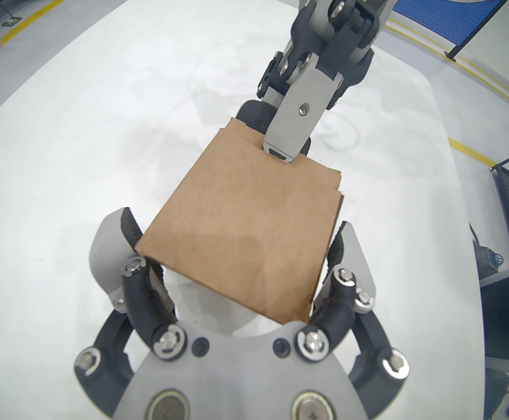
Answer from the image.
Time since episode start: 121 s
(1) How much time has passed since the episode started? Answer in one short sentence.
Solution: 121 seconds have passed since the episode started.
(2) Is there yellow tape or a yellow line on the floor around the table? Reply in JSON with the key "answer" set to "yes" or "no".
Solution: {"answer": "yes"}
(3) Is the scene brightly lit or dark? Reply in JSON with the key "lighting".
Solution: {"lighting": "brightly lit"}
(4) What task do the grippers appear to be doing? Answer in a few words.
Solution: Handling a brown cardboard-like item
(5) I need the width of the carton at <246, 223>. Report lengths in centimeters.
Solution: Roughly 8.1 centimetres.
